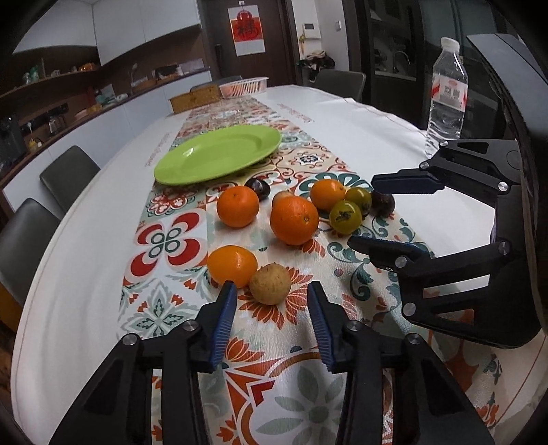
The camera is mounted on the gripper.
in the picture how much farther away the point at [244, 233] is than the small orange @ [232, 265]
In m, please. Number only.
0.055

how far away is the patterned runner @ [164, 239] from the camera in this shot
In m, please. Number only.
0.211

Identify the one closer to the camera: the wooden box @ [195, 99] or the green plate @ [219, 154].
green plate

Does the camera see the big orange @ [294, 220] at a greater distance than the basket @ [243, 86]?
nope

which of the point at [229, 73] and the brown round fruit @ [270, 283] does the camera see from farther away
point at [229, 73]

